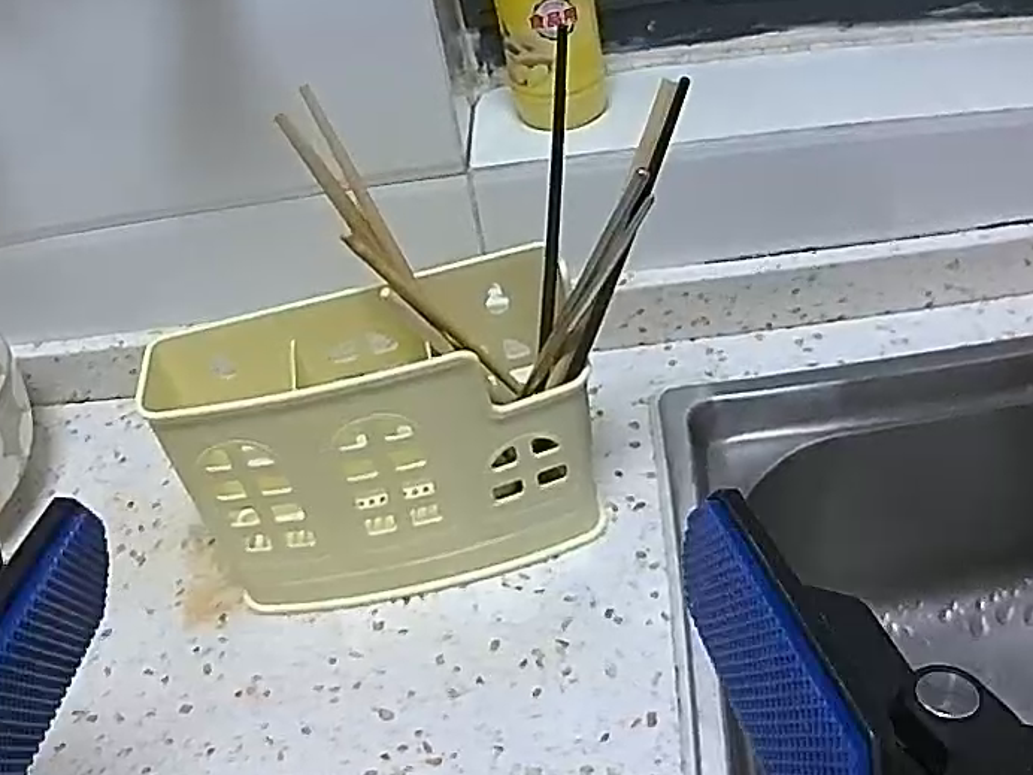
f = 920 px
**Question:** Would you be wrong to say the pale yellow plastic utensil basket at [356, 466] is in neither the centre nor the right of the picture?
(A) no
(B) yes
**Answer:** A

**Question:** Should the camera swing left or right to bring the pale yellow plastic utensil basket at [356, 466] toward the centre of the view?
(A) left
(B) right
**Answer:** A

